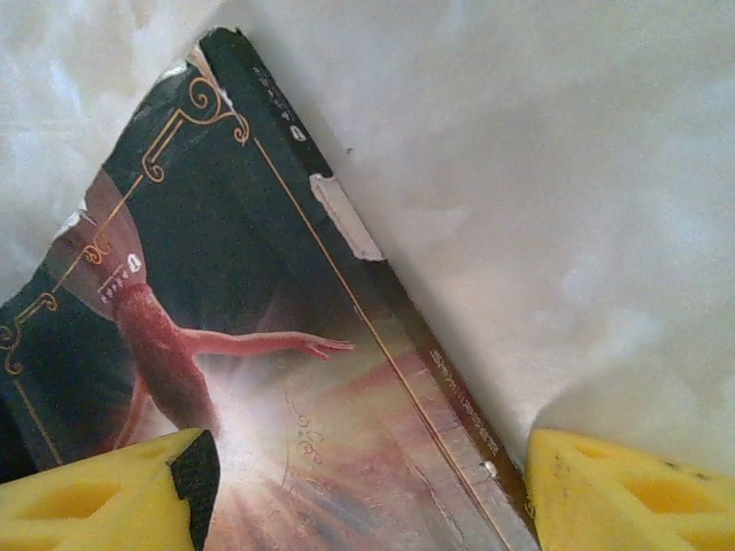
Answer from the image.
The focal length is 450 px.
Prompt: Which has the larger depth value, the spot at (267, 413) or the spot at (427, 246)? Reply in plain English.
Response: The spot at (267, 413) is more distant.

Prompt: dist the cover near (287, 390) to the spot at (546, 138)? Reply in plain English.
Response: I'd say 3.0 inches.

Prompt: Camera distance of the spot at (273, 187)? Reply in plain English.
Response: 3.7 inches, roughly.

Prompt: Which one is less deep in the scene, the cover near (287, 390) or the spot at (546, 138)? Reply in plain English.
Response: The spot at (546, 138).

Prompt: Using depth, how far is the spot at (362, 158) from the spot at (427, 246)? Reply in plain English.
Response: Best guess: 0.9 inches.

